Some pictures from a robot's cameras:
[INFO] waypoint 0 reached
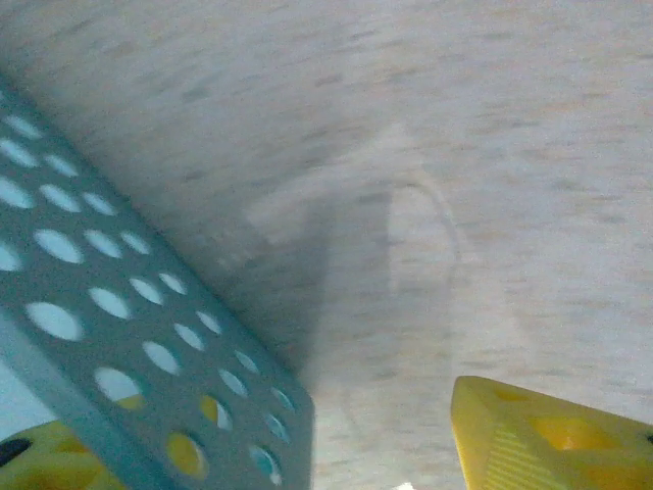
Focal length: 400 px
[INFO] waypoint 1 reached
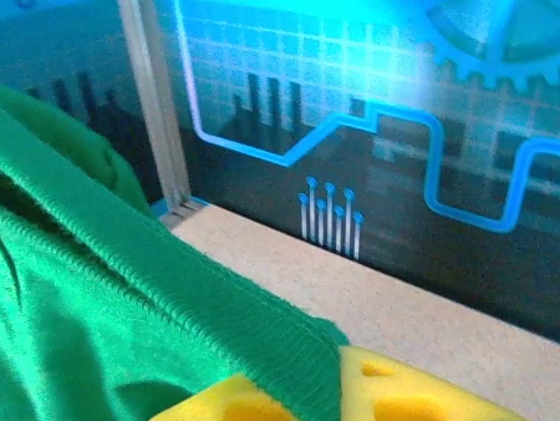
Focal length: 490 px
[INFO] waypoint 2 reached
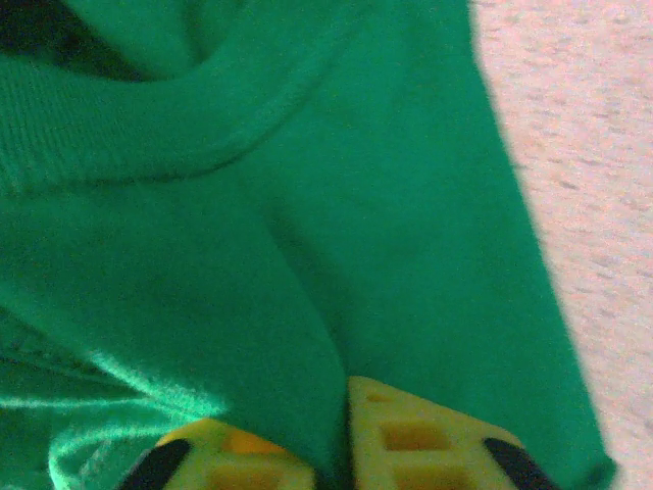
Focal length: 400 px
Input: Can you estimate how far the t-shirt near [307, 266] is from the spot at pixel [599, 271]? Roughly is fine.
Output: approx 12 cm
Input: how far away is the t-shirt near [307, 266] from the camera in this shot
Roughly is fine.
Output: About 13 cm from the camera.
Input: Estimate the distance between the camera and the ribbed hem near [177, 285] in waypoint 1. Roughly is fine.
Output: 8 cm.
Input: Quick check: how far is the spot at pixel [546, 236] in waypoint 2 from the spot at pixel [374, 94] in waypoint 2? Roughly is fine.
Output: They're about 9 cm apart.
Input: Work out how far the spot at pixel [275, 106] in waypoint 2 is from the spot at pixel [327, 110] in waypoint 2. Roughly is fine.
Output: I'd say 2 cm.
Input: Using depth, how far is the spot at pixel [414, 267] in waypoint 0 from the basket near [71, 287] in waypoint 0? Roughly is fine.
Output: Around 9 cm, point to point.
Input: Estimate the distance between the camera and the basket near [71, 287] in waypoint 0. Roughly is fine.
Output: Its depth is about 7 cm.
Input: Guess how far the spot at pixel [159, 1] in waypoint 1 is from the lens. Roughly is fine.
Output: Roughly 84 cm.
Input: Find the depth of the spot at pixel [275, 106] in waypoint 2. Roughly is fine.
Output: It's 14 cm away.
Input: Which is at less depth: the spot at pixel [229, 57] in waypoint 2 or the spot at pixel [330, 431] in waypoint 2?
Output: The spot at pixel [330, 431] in waypoint 2 is closer.
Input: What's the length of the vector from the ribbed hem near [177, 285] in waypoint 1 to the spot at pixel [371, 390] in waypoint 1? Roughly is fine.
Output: Close to 3 cm.
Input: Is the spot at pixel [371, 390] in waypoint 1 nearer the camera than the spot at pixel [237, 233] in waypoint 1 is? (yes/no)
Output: Yes.
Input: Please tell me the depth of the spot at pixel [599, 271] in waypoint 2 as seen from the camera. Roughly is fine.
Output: Its depth is about 16 cm.
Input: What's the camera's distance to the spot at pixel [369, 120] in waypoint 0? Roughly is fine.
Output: I'd say 13 cm.
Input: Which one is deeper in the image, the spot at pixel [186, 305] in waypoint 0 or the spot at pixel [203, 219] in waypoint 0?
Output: The spot at pixel [203, 219] in waypoint 0 is further away.
